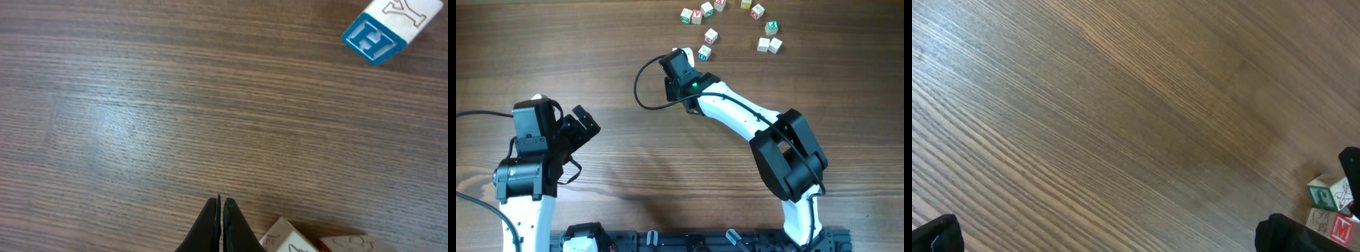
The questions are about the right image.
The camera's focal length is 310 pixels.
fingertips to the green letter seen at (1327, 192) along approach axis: 20.6 cm
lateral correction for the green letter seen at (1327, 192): Right: 23.8 cm
